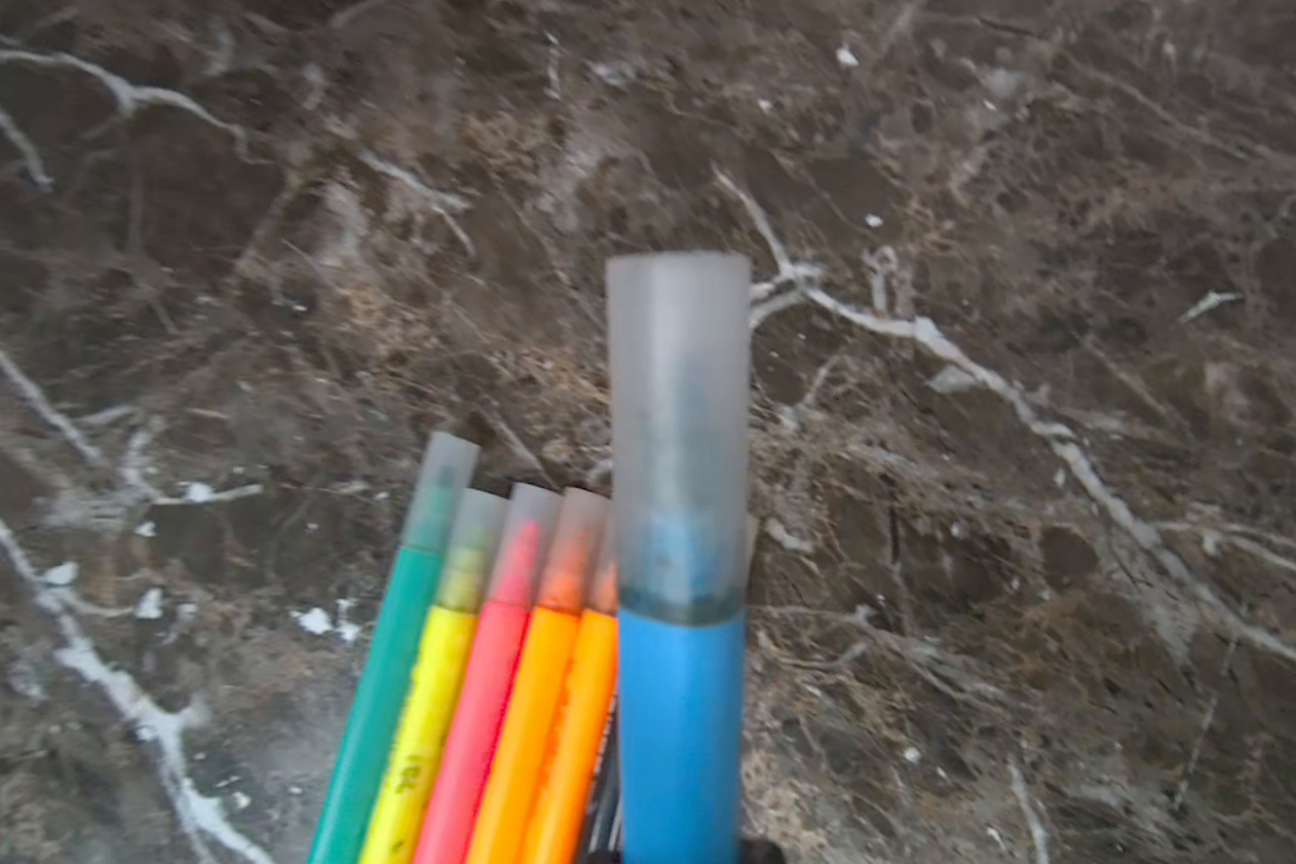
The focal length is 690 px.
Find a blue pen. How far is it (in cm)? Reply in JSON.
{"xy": [675, 293], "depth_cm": 6.7}
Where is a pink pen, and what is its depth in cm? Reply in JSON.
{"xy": [531, 506], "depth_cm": 21.6}
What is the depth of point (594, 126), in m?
0.24
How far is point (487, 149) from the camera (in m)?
0.25
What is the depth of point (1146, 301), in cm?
21.0
